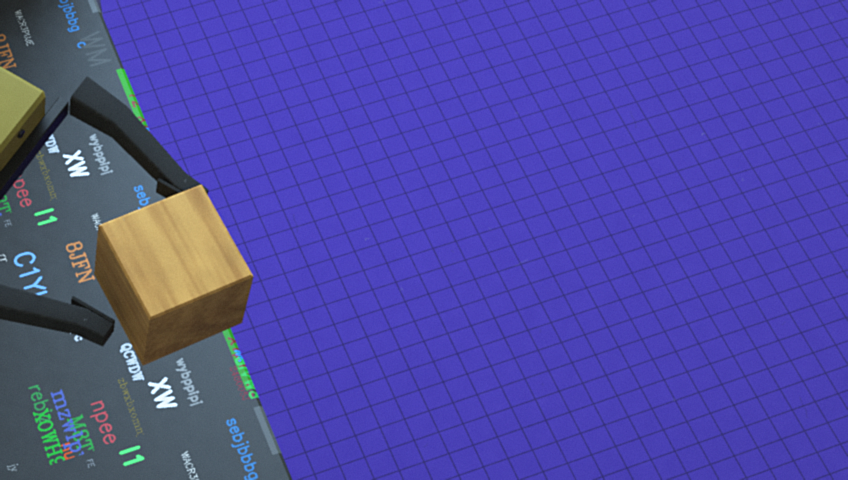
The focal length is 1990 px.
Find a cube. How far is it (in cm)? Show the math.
Location: (172, 274)
Edge pixels: (144, 207), (201, 339)
Size in pixels = sqrt((201 - 144)^2 + (339 - 207)^2) = 144 px
Physical size ≈ 7.6 cm
Depth = focal length * physical size / size in pixels = 1990 * 7.6 / 144 = 105.0 cm
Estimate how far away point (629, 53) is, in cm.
220.1
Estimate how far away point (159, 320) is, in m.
0.965
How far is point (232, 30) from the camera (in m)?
2.210
